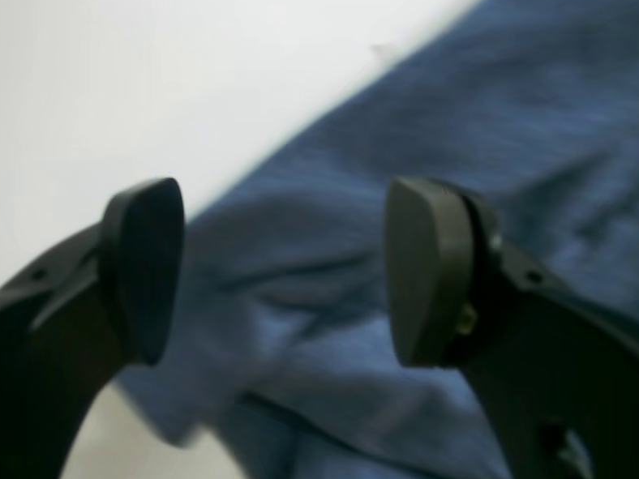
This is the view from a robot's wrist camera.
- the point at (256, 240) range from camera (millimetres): 201
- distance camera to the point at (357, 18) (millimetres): 185
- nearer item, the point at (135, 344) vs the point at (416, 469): point at (135, 344)
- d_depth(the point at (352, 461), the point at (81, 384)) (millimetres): 135
